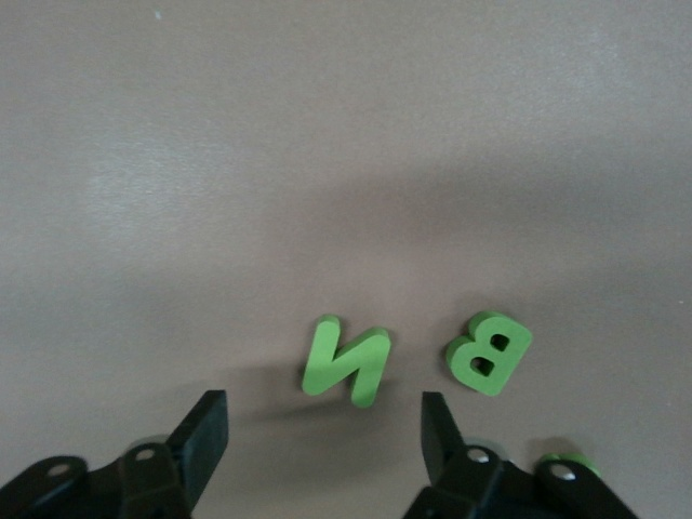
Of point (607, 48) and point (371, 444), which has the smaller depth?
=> point (607, 48)
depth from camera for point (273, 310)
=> about 17.0 centimeters
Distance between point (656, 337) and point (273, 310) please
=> about 16.0 centimeters
